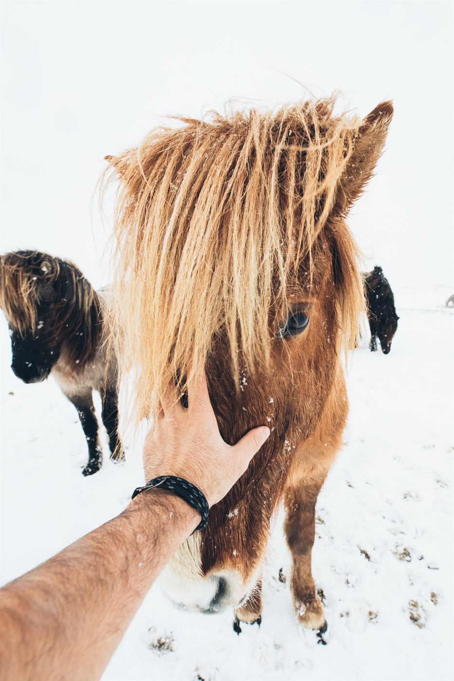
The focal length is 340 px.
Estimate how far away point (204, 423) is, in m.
0.50
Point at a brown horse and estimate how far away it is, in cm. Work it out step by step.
Pixel: (249, 315)
Opposite edges: (249, 111), (249, 621)
Span in pixels = 621 - 111 = 510 px
True span ≈ 81.3 cm
Distance = focal length * true span / span in pixels = 340 * 81.3 / 510 = 54.2 cm
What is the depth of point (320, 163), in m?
0.51
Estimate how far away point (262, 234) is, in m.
0.50
